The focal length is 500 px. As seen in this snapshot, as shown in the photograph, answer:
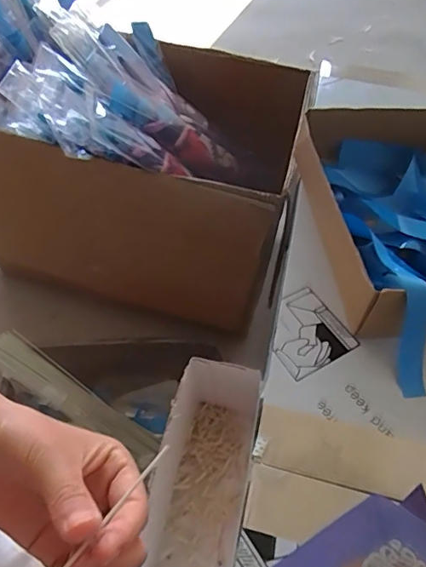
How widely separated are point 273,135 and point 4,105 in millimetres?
529

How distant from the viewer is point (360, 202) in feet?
2.191

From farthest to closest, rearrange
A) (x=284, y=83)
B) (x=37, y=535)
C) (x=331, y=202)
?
(x=284, y=83), (x=331, y=202), (x=37, y=535)

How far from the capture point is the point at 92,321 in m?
1.017

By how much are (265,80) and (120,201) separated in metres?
0.438

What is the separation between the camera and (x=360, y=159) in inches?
29.31

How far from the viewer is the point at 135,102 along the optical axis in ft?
2.557

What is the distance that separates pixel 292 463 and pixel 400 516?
0.098m

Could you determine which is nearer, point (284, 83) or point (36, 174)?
point (36, 174)

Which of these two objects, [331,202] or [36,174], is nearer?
[331,202]

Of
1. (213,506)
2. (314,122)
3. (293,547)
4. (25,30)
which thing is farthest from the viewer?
(25,30)

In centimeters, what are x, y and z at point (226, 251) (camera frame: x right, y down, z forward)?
(2.3, -5.8, 90.1)

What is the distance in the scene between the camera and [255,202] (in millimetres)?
804

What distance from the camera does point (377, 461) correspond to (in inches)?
18.47

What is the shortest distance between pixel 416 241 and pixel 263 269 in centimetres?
35.7

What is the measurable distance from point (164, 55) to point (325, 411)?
88.3 cm

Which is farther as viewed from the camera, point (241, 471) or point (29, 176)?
point (29, 176)

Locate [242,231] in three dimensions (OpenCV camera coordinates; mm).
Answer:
(50, -90, 859)

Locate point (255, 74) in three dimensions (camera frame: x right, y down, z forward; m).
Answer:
(0.089, -0.445, 1.070)

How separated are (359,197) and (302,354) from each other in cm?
25.8

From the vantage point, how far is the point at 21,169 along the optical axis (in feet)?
2.819

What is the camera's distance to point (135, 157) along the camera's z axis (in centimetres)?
74.6

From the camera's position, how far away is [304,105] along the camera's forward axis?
38.53 inches
